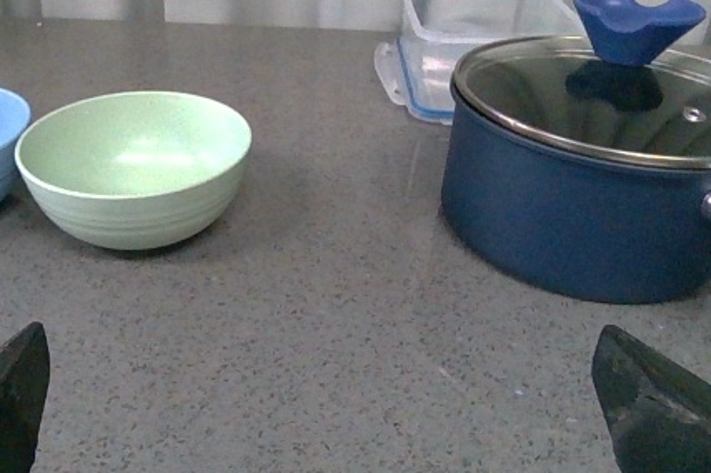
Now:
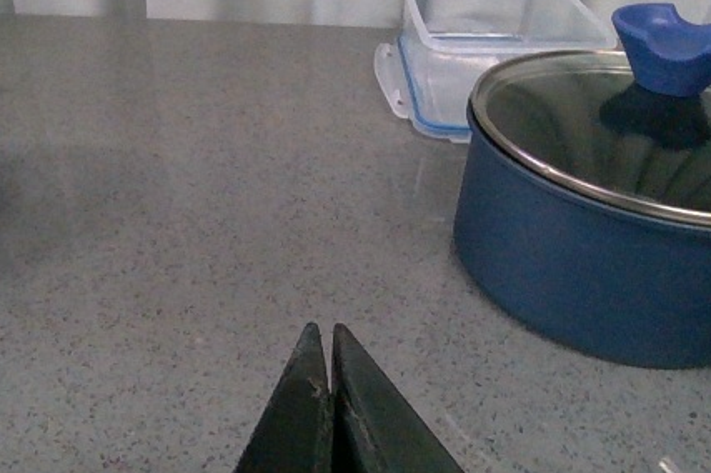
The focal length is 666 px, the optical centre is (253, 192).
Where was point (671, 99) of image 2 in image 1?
[624, 68]
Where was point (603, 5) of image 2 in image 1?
hidden
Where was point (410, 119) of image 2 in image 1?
[406, 105]
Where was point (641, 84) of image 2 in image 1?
[599, 56]
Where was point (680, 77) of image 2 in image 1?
[628, 47]
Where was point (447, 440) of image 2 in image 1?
[428, 355]
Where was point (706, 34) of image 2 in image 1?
[654, 12]
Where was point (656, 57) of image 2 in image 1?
[609, 30]
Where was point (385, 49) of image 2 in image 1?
[385, 47]
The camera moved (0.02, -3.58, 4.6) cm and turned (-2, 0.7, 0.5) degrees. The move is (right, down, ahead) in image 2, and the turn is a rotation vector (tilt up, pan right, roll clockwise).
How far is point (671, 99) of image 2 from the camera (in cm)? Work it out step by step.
In image 1: (624, 68)
Lens distortion: small
Without the rotation = (624, 68) rotated by (2, -0.7, -0.5) degrees = (615, 41)
Parallax in y = 41 − 99 = -58 px
Pixels from centre = 41 − 192 = -151 px
Depth = (focal length × move down − pixels from centre × move ahead) / parallax = (666 × (-3.58) − (-151) × 4.6) / (-58) = (-2384.28 − (-694.6)) / (-58) = -1689.68 / (-58) = 29.1 cm
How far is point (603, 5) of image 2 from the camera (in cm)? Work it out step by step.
In image 1: hidden, so can't triangulate
Estimated depth ≈ 66.4 cm
